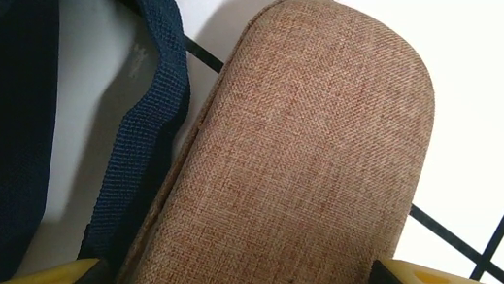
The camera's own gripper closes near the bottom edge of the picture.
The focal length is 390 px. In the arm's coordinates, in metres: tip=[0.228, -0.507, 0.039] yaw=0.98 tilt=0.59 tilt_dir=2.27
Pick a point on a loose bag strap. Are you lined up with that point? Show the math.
Loose bag strap: pixel (149, 126)
Spot straight below the gripper: (239, 278)
Gap right in the image ≈ -0.023 m
Gap up in the image ≈ 0.038 m
Image right, in the arm's axes = (cos(yaw), sin(yaw)) = (cos(0.98), sin(0.98)) = (0.557, 0.830)
Image up, in the arm's axes = (-sin(yaw), cos(yaw)) = (-0.830, 0.557)
Move = gap right × image right + gap up × image up = -0.023 × (0.557, 0.830) + 0.038 × (-0.830, 0.557) = (-0.044, 0.002) m
New position = tip + move = (0.228, -0.507) + (-0.044, 0.002) = (0.184, -0.505) m
Distance to move = √((-0.044)² + 0.002²) = 0.044 m
Lined up (within 0.02 m)? 0.044 ≥ 0.02, so no
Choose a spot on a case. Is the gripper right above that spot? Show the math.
Case: pixel (304, 175)
Spot straight below the gripper: (239, 278)
Gap right in the image ≈ 0.014 m
Gap up in the image ≈ 0.025 m
Image right, in the arm's axes = (cos(yaw), sin(yaw)) = (cos(0.98), sin(0.98)) = (0.557, 0.830)
Image up, in the arm's axes = (-sin(yaw), cos(yaw)) = (-0.830, 0.557)
Move = gap right × image right + gap up × image up = 0.014 × (0.557, 0.830) + 0.025 × (-0.830, 0.557) = (-0.013, 0.026) m
New position = tip + move = (0.228, -0.507) + (-0.013, 0.026) = (0.215, -0.481) m
Distance to move = √((-0.013)² + 0.026²) = 0.029 m
Lined up (within 0.02 m)? 0.029 ≥ 0.02, so no
